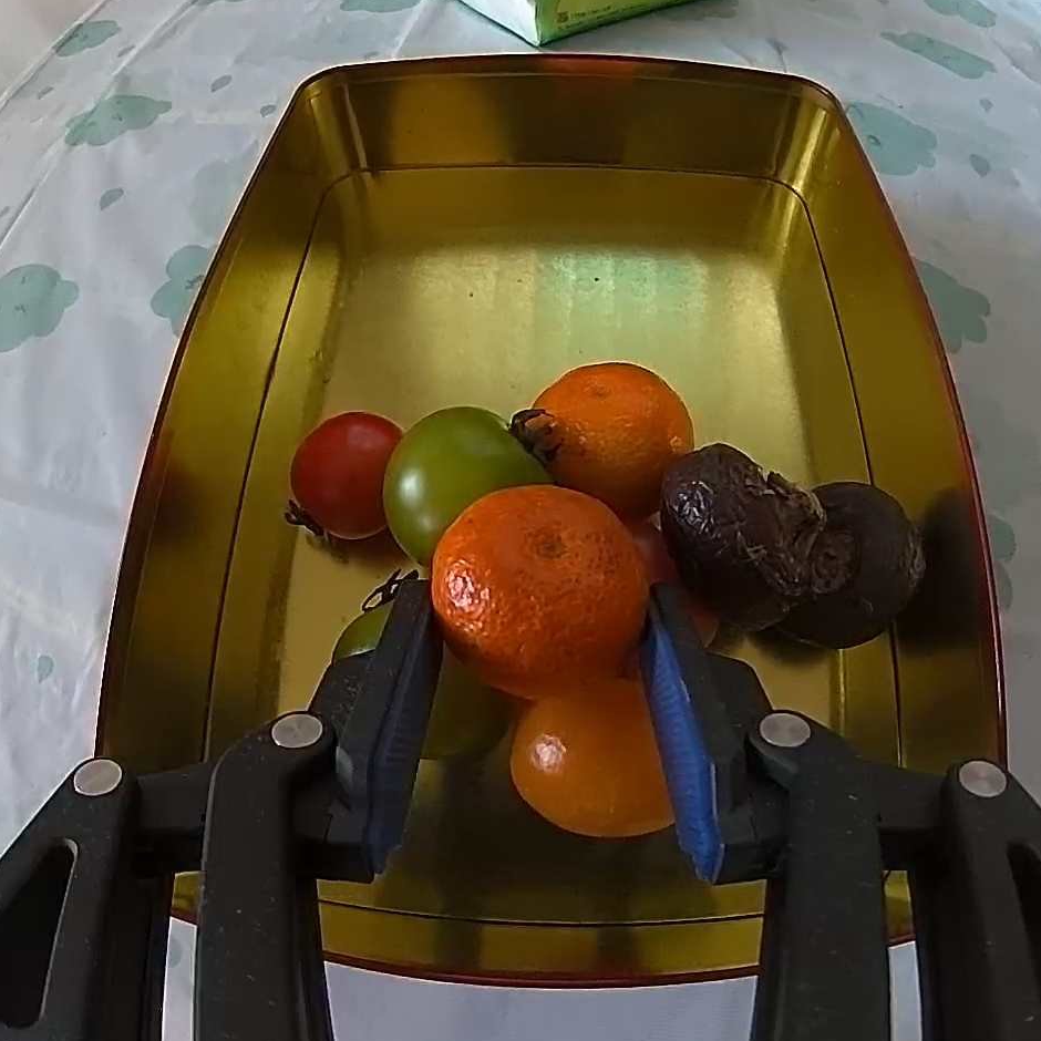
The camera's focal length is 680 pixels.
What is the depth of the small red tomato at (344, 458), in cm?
15.9
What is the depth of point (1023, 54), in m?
0.310
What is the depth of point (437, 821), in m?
0.138
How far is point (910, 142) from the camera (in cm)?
25.2
